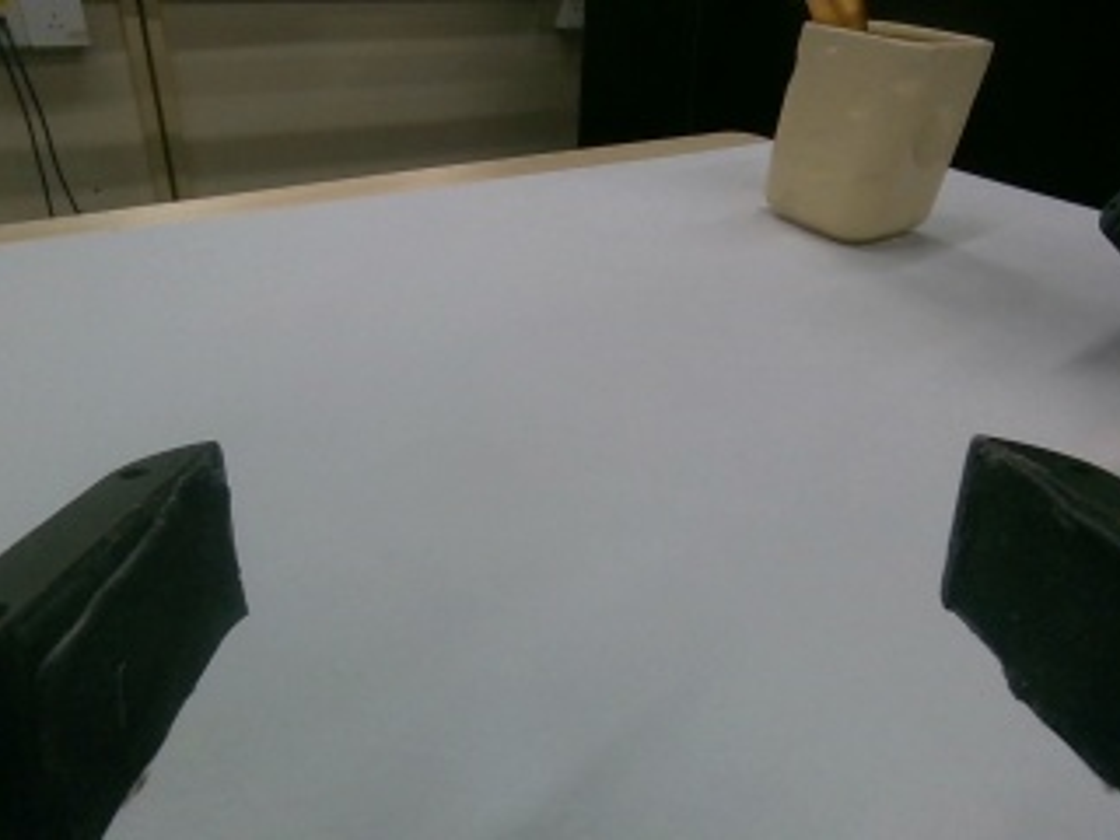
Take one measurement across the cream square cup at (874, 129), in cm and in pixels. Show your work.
True size: about 9.5 cm
Edge pixels: (786, 106), (952, 150)
Apparent size = sqrt((952 - 786)^2 + (150 - 106)^2) = 172 px
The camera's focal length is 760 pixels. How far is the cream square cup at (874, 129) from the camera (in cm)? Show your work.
Distance from the camera = focal length * true size / apparent size = 760 * 9.5 / 172 = 42.0 cm
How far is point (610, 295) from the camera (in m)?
0.36
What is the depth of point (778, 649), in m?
0.20
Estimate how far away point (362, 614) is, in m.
0.19
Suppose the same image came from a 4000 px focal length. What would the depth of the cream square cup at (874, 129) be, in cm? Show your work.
Distance from the camera = focal length * true size / apparent size = 4000 * 9.5 / 172 = 220.9 cm
